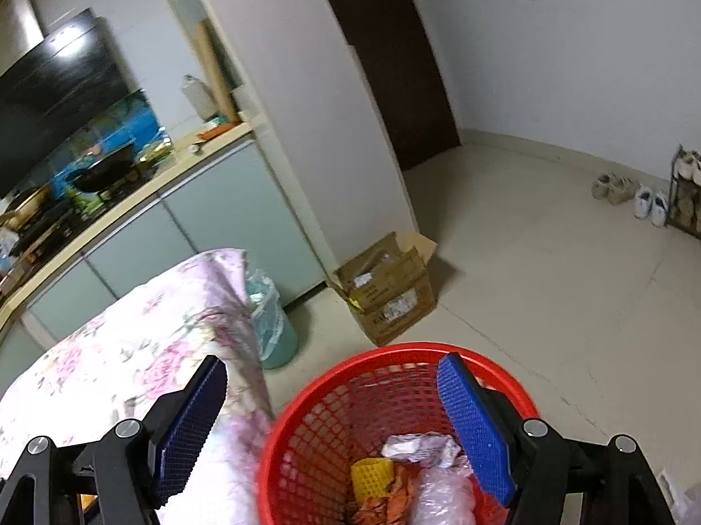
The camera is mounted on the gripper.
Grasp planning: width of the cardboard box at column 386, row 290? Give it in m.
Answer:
Somewhere near 0.312m.
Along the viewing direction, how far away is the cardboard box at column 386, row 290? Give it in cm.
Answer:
About 103.3cm from the camera.
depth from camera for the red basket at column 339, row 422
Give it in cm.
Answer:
I'd say 28.8cm.
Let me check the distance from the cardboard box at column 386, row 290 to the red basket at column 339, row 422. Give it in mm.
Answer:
The distance is about 766mm.
